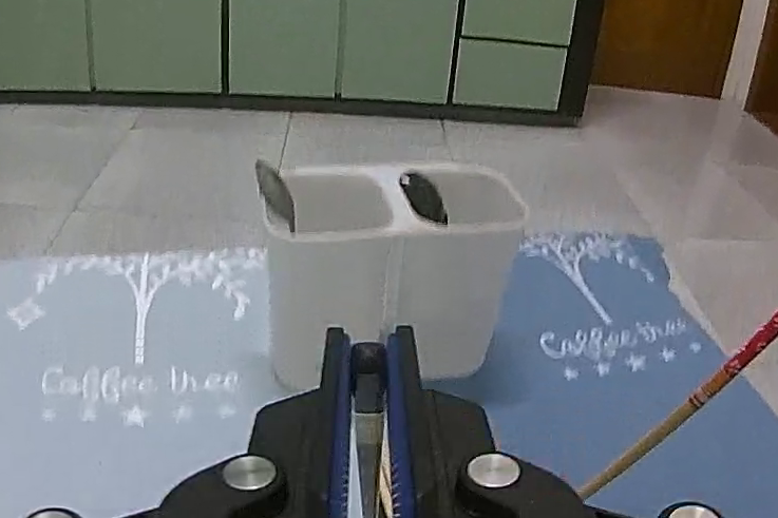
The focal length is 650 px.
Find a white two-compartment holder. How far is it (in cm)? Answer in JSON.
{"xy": [394, 274], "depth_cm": 36.3}
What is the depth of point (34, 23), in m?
1.940
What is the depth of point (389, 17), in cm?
197.9
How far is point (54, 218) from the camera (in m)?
1.458
